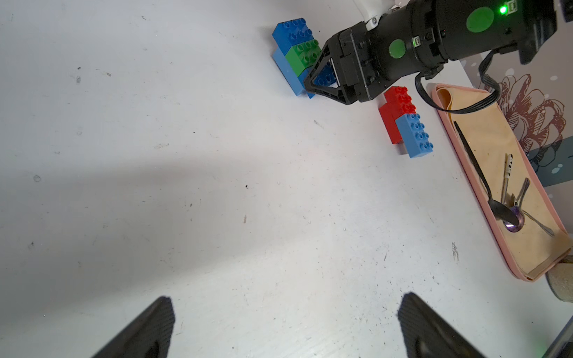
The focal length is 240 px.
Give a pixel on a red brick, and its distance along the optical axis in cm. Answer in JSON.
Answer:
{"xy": [394, 108], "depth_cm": 37.7}

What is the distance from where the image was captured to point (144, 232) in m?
0.202

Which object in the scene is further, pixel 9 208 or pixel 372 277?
pixel 372 277

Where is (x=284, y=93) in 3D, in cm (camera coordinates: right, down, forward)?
(-0.3, -11.0, 32.2)

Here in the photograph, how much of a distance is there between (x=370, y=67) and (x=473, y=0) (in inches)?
3.32

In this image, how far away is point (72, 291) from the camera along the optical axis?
0.171 metres

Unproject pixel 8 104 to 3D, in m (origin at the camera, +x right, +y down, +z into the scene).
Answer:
(-0.227, -0.057, 0.188)

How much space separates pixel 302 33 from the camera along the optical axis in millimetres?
311

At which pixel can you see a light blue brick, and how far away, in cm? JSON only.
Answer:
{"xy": [417, 134], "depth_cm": 35.7}

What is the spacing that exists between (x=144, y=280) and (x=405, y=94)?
41.9 centimetres

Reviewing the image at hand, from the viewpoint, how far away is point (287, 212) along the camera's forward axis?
266 millimetres

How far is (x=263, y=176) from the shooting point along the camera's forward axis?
0.267 m

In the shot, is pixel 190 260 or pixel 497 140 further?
pixel 497 140

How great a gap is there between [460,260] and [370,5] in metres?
0.362

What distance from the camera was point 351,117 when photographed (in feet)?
1.202

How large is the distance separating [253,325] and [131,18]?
33.1 cm

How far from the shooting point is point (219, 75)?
0.937 feet

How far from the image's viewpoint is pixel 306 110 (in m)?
0.330
